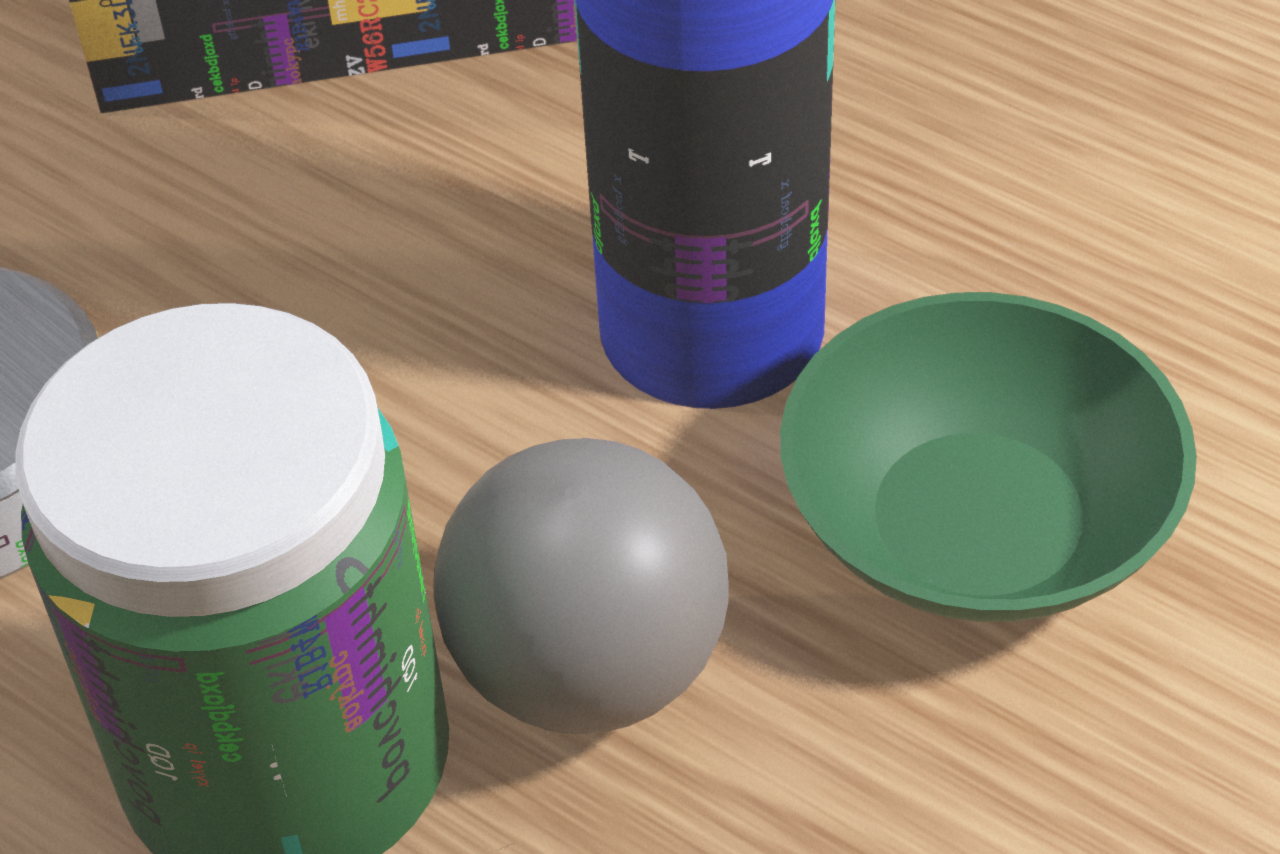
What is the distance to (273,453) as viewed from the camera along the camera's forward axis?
463 mm

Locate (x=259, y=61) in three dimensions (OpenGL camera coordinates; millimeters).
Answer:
(-110, 106, -699)

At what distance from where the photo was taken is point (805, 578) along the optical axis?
1.924 feet

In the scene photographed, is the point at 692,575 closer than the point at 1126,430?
Yes

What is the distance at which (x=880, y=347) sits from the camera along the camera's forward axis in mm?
602

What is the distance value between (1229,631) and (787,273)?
136mm

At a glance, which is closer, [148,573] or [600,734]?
[148,573]

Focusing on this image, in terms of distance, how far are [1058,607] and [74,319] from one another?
252mm

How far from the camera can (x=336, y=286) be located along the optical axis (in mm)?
655

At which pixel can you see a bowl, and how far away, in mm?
[987, 455], 604 mm

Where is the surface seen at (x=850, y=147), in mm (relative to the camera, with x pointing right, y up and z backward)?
(60, 79, -683)

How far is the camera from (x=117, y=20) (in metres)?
0.679

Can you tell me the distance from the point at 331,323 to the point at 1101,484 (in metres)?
0.207

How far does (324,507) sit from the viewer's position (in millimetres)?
454

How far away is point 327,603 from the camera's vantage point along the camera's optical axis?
18.27 inches

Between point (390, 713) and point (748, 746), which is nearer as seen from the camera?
point (390, 713)

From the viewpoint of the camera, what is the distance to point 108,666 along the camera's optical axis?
471mm

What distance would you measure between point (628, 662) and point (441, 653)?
74 millimetres
